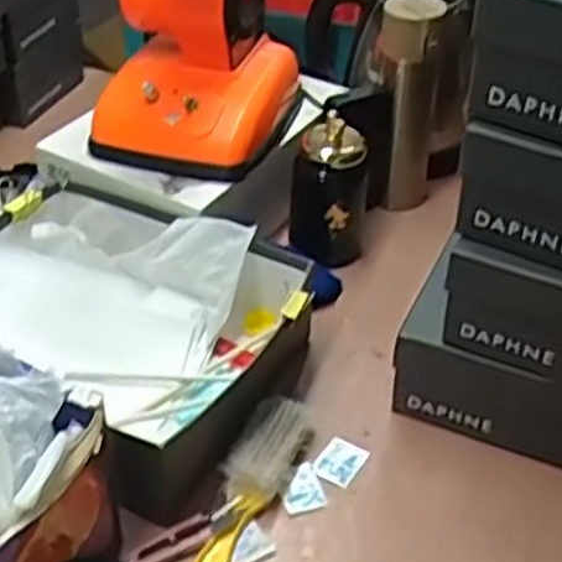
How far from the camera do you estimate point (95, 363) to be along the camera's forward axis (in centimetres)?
84.0

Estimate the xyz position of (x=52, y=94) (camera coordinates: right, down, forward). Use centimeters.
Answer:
(-31.0, -25.3, 123.8)

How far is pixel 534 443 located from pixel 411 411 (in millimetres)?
104

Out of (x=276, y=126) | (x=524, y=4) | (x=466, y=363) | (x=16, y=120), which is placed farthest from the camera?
(x=16, y=120)

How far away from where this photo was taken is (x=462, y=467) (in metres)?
0.80

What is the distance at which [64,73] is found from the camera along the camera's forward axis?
1246mm

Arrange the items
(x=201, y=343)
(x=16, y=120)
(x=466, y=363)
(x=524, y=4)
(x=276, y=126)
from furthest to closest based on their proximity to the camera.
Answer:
(x=16, y=120)
(x=276, y=126)
(x=201, y=343)
(x=466, y=363)
(x=524, y=4)

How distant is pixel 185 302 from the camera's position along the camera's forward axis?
0.86m

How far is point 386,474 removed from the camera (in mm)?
783

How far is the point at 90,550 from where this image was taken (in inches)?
26.89

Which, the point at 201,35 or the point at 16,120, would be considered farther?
the point at 16,120

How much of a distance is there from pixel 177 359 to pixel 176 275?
3.06 inches

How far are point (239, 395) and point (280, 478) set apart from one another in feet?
0.31

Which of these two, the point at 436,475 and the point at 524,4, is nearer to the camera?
the point at 524,4

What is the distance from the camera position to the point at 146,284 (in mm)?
855

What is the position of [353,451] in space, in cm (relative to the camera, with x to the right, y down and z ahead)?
(6.1, 14.5, 80.0)

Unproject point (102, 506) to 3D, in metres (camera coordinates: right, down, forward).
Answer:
(-0.130, 0.165, 0.674)

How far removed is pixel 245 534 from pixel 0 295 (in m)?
0.31

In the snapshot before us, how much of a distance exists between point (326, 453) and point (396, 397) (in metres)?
0.08

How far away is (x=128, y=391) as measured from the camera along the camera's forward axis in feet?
2.73

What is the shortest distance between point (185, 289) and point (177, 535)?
0.778 ft

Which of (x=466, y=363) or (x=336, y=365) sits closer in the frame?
(x=466, y=363)

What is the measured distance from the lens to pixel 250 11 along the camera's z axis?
0.95 meters
